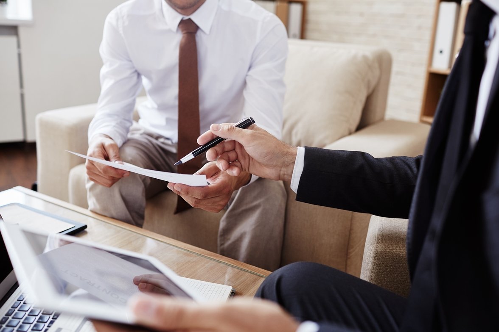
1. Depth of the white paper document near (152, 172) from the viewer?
1130 mm.
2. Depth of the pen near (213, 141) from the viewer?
1213 mm.
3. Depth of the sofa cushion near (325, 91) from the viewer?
1722 mm.
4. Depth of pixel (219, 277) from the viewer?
1132 mm.
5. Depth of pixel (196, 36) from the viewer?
1554 mm.
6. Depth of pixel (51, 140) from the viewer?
1670 mm.
